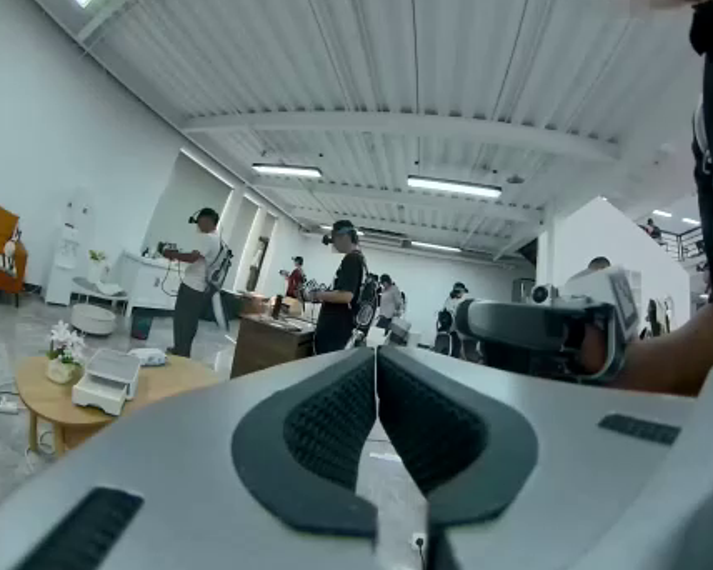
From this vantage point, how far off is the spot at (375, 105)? 2.08 m
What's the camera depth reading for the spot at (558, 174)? 2.34 m
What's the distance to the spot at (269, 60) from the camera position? 1.68 m
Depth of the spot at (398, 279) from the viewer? 5.48 m
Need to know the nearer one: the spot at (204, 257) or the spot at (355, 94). the spot at (355, 94)
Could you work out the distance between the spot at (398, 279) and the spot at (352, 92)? 4.05 m
